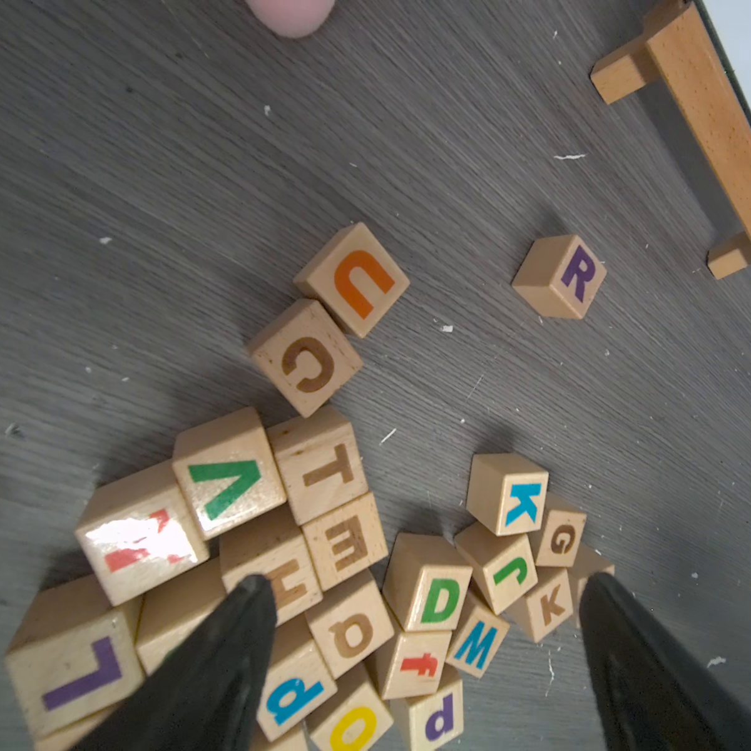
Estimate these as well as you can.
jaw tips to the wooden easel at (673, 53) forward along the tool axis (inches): 6.5
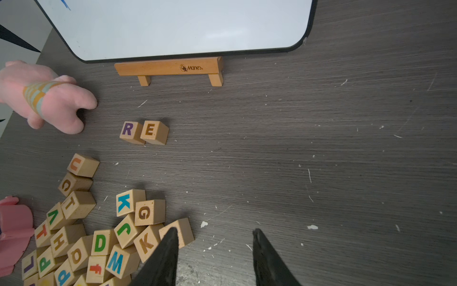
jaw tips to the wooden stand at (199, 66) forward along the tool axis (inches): 7.7
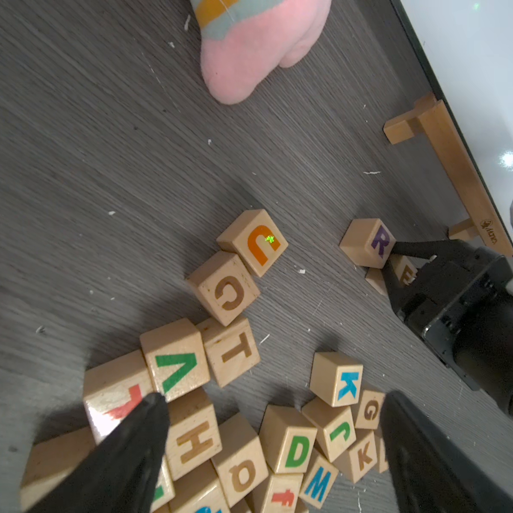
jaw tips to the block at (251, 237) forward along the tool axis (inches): 3.7
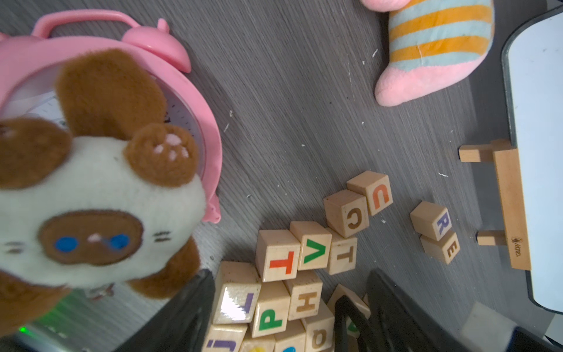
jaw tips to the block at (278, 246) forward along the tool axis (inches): 1.9
